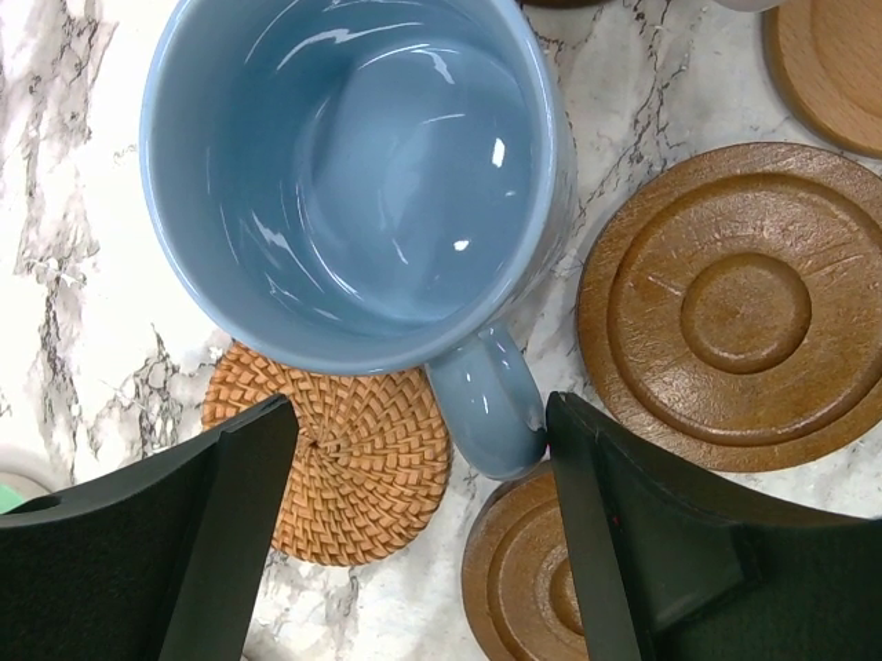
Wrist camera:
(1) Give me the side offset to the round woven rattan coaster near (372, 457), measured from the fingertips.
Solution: Maybe 22 mm to the left.
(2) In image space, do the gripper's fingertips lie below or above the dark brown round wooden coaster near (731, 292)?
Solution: The gripper's fingertips appear below the dark brown round wooden coaster near (731, 292) in the photo.
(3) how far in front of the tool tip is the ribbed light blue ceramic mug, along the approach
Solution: About 86 mm, forward only.
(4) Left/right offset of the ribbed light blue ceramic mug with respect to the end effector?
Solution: Should be 22 mm to the left.
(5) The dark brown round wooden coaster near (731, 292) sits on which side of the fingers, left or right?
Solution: Right.
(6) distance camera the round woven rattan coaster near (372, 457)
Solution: About 216 mm from the camera.
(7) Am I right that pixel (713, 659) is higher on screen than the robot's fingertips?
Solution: No.
